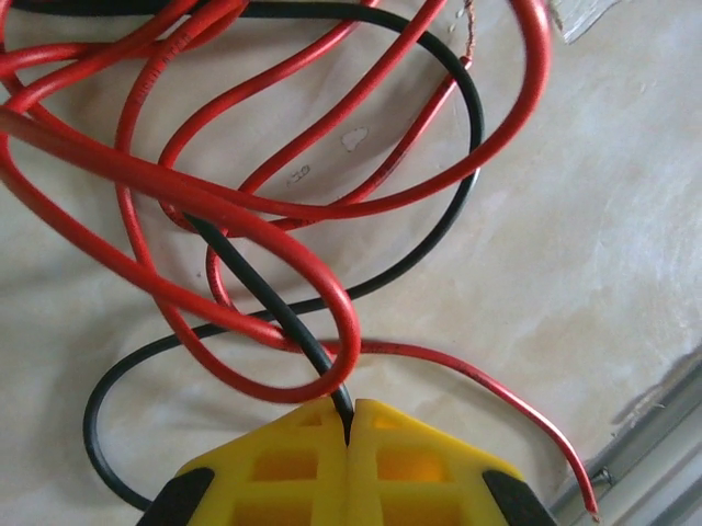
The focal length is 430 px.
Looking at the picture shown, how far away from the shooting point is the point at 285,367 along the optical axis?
0.378ft

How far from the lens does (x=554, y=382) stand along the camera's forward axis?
0.127 metres

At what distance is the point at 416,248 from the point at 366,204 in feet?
0.071

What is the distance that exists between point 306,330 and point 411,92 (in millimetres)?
63

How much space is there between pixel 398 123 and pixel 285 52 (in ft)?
0.101

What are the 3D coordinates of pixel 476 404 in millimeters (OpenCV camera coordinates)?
(39, 40, 125)

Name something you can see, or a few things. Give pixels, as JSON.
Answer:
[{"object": "black strand", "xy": [264, 289]}]

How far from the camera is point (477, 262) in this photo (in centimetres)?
11.5

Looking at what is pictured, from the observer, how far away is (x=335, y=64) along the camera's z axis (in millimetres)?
100

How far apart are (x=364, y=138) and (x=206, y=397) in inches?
3.09

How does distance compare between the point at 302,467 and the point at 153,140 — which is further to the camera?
the point at 153,140

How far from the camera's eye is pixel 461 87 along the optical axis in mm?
102

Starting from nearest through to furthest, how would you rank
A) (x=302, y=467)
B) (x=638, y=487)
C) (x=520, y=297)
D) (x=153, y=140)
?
(x=302, y=467)
(x=153, y=140)
(x=520, y=297)
(x=638, y=487)

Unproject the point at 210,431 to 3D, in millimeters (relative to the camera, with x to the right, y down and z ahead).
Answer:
(-36, 45, 117)

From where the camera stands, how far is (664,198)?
4.65 inches

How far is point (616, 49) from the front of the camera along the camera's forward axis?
108 millimetres

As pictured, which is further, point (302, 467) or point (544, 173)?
point (544, 173)

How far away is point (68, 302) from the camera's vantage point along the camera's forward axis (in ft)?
0.344
